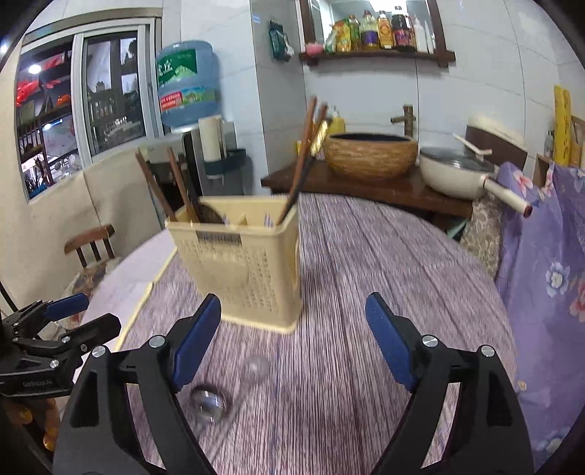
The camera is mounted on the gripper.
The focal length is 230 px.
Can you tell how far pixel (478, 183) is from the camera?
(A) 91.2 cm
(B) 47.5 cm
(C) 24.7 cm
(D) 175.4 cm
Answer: B
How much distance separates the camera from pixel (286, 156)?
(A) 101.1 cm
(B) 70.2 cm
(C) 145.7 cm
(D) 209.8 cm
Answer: A
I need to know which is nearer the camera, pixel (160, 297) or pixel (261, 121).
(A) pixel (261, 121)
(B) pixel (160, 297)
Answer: B
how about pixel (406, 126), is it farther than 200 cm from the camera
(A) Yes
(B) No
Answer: B
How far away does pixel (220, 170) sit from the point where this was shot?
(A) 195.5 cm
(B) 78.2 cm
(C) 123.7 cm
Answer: B
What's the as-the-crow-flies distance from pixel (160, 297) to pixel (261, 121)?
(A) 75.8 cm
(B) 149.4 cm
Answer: A
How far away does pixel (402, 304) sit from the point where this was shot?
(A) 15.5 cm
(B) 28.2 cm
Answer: B
